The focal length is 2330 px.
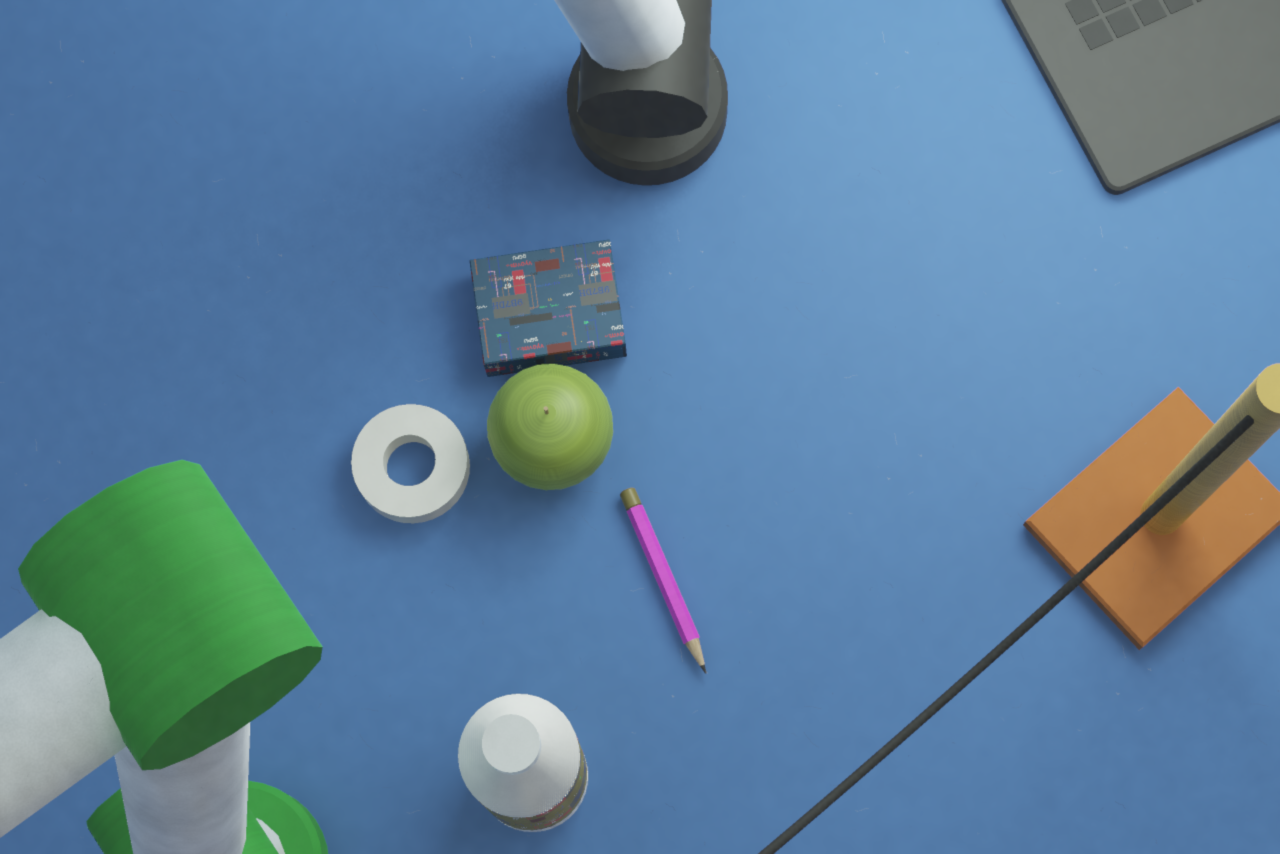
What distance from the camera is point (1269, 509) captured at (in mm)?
1388

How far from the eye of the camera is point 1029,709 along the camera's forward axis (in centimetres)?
137.7

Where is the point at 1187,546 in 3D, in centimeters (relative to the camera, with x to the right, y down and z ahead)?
(32.6, 7.1, 138.4)

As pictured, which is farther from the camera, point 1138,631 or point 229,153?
point 229,153

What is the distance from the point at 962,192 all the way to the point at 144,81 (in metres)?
0.52

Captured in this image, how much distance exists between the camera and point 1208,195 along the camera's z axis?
1.45 m

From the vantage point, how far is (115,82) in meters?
1.49

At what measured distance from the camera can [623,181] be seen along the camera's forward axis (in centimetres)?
145.7

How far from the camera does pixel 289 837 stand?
1.33 meters

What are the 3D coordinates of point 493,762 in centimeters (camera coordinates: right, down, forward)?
(-7.5, 17.3, 119.9)

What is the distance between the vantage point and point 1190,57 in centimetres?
146.2

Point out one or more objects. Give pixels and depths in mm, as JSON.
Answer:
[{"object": "bottle", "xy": [523, 762], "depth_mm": 1199}, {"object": "box", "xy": [548, 307], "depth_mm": 1412}]

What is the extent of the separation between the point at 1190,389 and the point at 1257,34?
234 mm

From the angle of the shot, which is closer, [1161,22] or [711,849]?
[711,849]

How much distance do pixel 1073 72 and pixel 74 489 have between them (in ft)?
2.20

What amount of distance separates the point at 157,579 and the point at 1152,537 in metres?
0.76

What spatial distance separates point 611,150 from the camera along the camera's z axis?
1430 mm

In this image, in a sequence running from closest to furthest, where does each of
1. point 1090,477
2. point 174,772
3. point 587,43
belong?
point 174,772, point 587,43, point 1090,477
